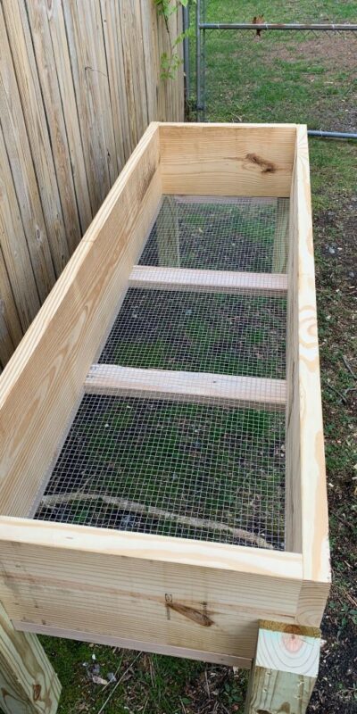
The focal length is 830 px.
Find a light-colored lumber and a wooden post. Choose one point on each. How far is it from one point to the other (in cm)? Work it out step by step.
Light-colored lumber: at (303, 402), depth: about 218.7 cm
Wooden post: at (281, 236), depth: about 341.8 cm
Difference in the image plane: about 61.9 cm
Depth difference = 341.8 - 218.7 = 123.1 cm
Distance = sqrt(difference in the image plane^2 + depth difference^2) = sqrt(61.9^2 + 123.1^2) = 137.8 cm
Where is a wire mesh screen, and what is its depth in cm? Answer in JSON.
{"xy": [186, 425], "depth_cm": 285.4}
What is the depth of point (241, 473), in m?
2.603
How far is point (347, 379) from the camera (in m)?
3.861
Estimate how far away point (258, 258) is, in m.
3.349
